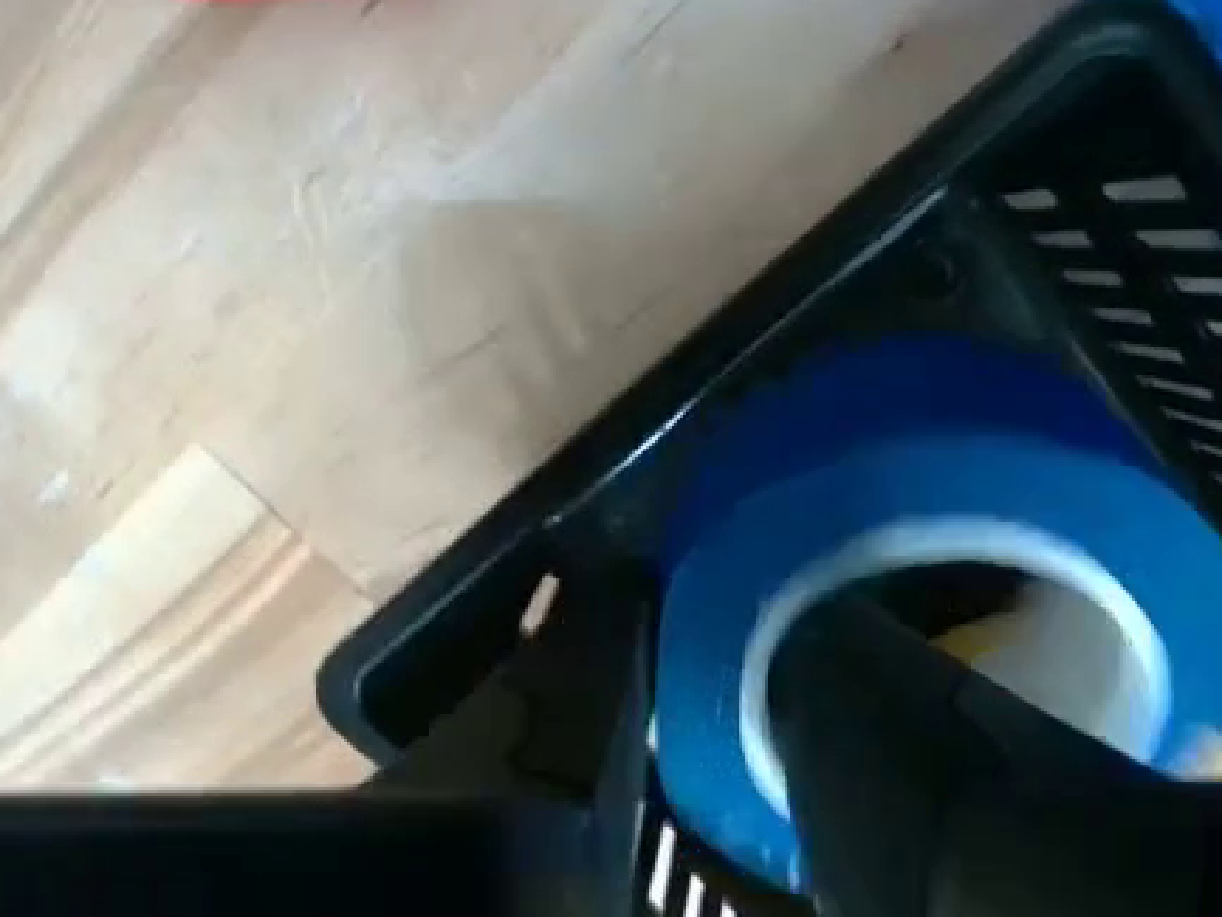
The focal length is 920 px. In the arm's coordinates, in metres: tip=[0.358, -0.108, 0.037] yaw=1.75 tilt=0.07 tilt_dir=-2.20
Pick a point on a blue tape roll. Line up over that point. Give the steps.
Blue tape roll: at (946, 545)
Going straight down, the gripper lands at: (717, 585)
Gap right in the picture ≈ 0.019 m
Gap up in the picture ≈ 0.016 m
Picture right, in the arm's axes = (cos(yaw), sin(yaw)) = (cos(1.75), sin(1.75)) = (-0.178, 0.984)
Picture up, in the arm's axes = (-sin(yaw), cos(yaw)) = (-0.984, -0.178)
Move = gap right × picture right + gap up × picture up = 0.019 × (-0.178, 0.984) + 0.016 × (-0.984, -0.178) = (-0.019, 0.016) m
Target = tip + move = (0.358, -0.108) + (-0.019, 0.016) = (0.339, -0.092) m
Distance to move = √((-0.019)² + 0.016²) = 0.025 m
Lined up before the move (within 0.02 m)? 0.025 ≥ 0.02, so no
